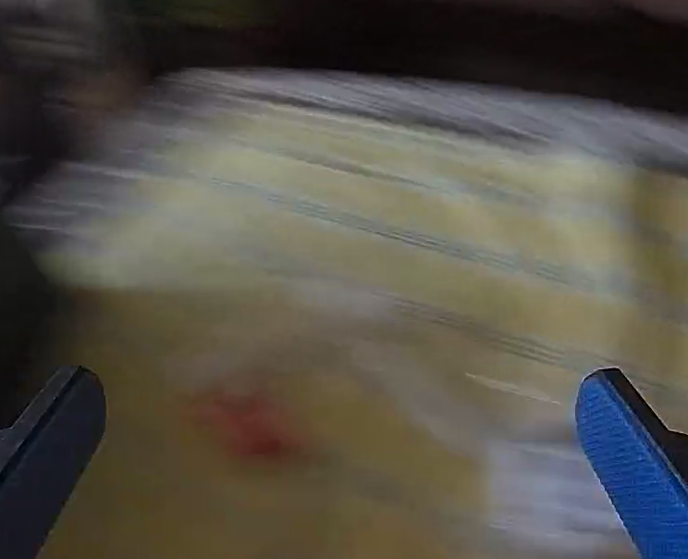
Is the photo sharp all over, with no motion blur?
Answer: No, most of the scene is badly blurred.
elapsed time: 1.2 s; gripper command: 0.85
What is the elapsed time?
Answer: The elapsed time is 1.2 s.
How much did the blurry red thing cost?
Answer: Can't tell from a photo.
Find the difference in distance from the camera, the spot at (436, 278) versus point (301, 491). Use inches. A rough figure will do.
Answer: 3 inches
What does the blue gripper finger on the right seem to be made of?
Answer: It seems to be made of plastic, with fine ridges on its surface.
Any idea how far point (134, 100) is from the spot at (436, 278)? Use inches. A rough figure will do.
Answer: 41 inches
